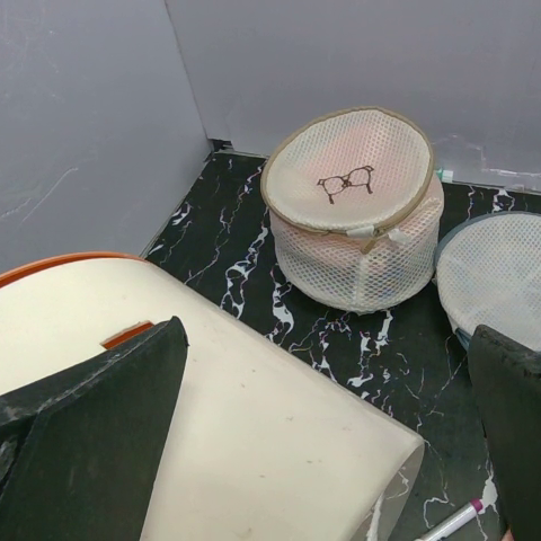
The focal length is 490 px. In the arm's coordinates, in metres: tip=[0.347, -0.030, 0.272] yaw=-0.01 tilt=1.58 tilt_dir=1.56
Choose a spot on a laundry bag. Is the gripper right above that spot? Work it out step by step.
Laundry bag: at (533, 281)
Where the gripper would land: (331, 406)
Error right in the picture ≈ 0.179 m
Error up in the picture ≈ 0.209 m
Picture right, in the arm's axes = (cos(yaw), sin(yaw)) = (cos(-0.01), sin(-0.01)) = (1.000, -0.010)
Picture up, in the arm's axes = (-sin(yaw), cos(yaw)) = (0.010, 1.000)
Move = error right × picture right + error up × picture up = 0.179 × (1.000, -0.010) + 0.209 × (0.010, 1.000) = (0.181, 0.207) m
Goal = tip + move = (0.347, -0.030) + (0.181, 0.207) = (0.528, 0.177) m
Distance to move = √(0.181² + 0.207²) = 0.275 m
Lined up (within 0.02 m)? 0.275 ≥ 0.02, so no
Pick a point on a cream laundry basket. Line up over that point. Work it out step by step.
Cream laundry basket: at (351, 185)
Where the gripper would land: (331, 406)
Error right in the picture ≈ 0.011 m
Error up in the picture ≈ 0.286 m
Picture right, in the arm's axes = (cos(yaw), sin(yaw)) = (cos(-0.01), sin(-0.01)) = (1.000, -0.010)
Picture up, in the arm's axes = (-sin(yaw), cos(yaw)) = (0.010, 1.000)
Move = error right × picture right + error up × picture up = 0.011 × (1.000, -0.010) + 0.286 × (0.010, 1.000) = (0.014, 0.286) m
Goal = tip + move = (0.347, -0.030) + (0.014, 0.286) = (0.361, 0.256) m
Distance to move = √(0.014² + 0.286²) = 0.286 m
Already lined up (within 0.02 m)? 0.286 ≥ 0.02, so no
